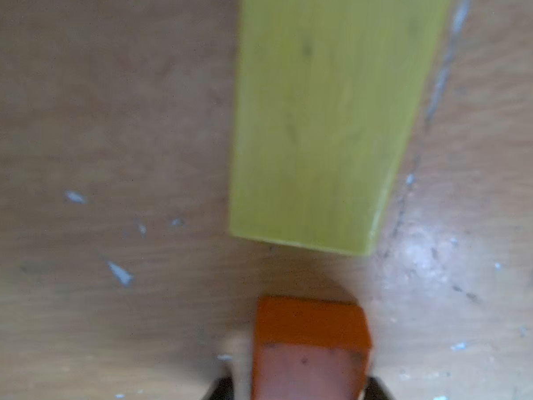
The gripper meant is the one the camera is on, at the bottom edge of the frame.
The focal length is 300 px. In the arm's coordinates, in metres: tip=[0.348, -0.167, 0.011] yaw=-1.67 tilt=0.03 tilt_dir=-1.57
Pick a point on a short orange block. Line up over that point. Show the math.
Short orange block: pixel (309, 370)
Going straight down, the gripper lands at: (291, 393)
Offset right in the picture ≈ 0.004 m
Offset up in the picture ≈ 0.026 m
Picture right, in the arm's axes = (cos(yaw), sin(yaw)) = (cos(-1.67), sin(-1.67)) = (-0.099, -0.995)
Picture up, in the arm's axes = (-sin(yaw), cos(yaw)) = (0.995, -0.099)
Move = offset right × picture right + offset up × picture up = 0.004 × (-0.099, -0.995) + 0.026 × (0.995, -0.099) = (0.025, -0.007) m
New position = tip + move = (0.348, -0.167) + (0.025, -0.007) = (0.373, -0.174) m
Distance to move = √(0.025² + (-0.007)²) = 0.026 m
Lined up before the move (within 0.02 m)? 0.026 ≥ 0.02, so no
